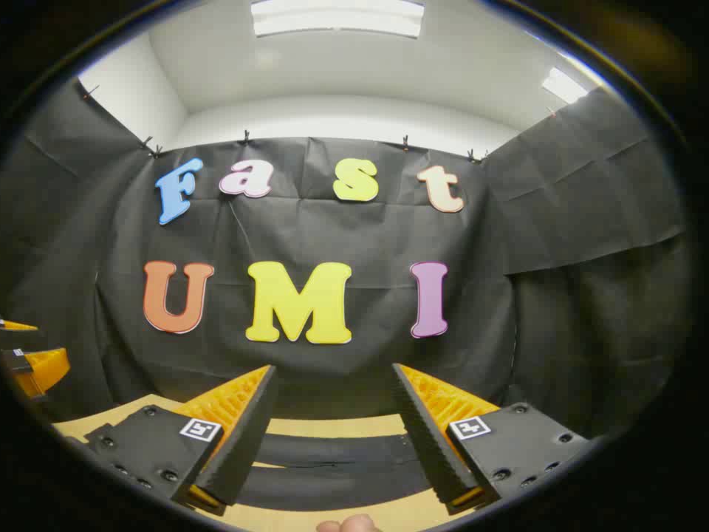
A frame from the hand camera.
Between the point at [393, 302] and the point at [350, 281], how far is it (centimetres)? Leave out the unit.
18.3

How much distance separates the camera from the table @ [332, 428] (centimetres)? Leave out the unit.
65.1

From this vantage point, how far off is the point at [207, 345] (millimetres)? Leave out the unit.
758

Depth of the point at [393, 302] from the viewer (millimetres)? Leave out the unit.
853

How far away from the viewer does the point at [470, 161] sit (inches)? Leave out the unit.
49.0

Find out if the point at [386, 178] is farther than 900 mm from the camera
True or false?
true

